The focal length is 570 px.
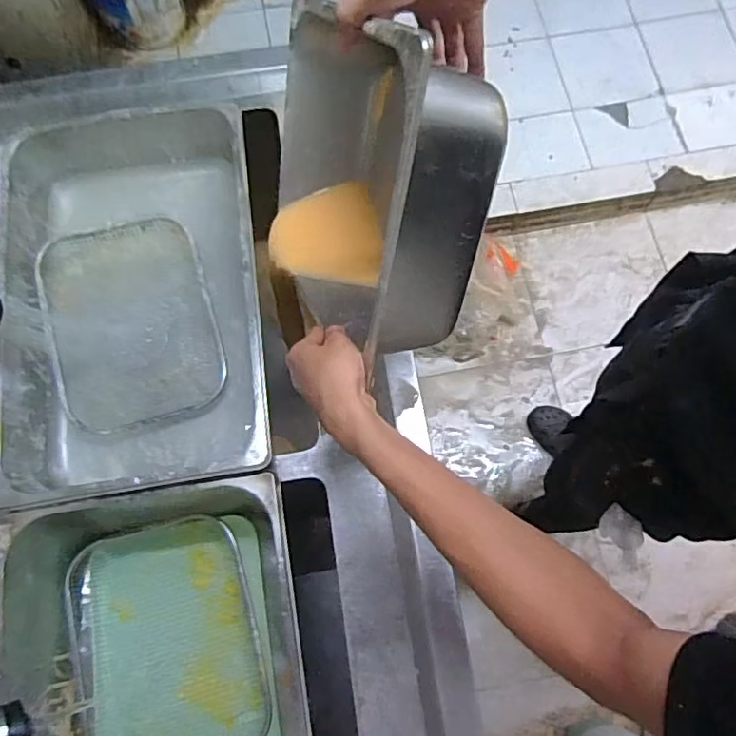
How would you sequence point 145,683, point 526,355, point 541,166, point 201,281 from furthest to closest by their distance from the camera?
point 541,166
point 526,355
point 201,281
point 145,683

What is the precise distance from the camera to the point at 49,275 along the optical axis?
2.836 feet

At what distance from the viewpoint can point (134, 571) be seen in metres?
0.742

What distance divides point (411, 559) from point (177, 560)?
1.094 feet

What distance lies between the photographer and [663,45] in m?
2.057

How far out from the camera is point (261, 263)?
1.035m

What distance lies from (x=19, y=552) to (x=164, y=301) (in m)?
0.374

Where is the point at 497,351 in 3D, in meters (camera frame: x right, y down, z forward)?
(0.372, -0.041, 1.640)

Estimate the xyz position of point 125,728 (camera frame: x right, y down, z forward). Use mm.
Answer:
(-299, 446, 666)

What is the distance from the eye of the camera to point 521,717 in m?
1.288

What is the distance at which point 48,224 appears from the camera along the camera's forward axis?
0.884 metres

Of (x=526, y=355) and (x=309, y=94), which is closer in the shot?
(x=309, y=94)

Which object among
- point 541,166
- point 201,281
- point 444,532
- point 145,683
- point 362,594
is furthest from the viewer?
point 541,166

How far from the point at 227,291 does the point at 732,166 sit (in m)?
1.626

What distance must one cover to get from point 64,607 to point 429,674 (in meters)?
0.466

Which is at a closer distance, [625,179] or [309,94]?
[309,94]

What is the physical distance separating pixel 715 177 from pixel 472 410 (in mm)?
998

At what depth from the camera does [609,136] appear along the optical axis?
188.8 centimetres

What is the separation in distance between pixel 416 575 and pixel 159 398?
16.39 inches

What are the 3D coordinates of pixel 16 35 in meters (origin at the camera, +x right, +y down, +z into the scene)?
(-1.080, -1.008, 1.925)

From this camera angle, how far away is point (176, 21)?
215.9 centimetres

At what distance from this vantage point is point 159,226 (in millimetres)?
861
